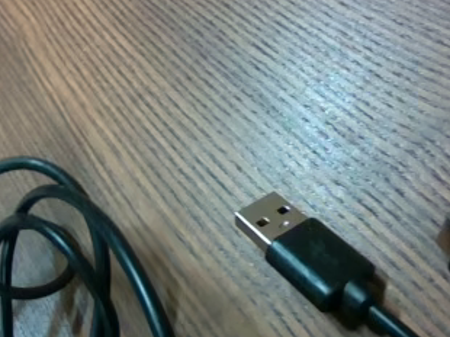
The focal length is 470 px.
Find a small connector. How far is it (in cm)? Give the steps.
Position in the image: (320, 263)
Edges: (289, 279), (330, 231)
Size in pixels = sqrt((330 - 289)^2 + (279 - 231)^2) = 63 px
Real size: about 1.4 cm
Distance = focal length * real size / size in pixels = 470 * 1.4 / 63 = 10.4 cm
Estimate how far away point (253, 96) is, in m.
0.130
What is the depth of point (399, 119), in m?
0.106
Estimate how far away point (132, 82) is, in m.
0.158
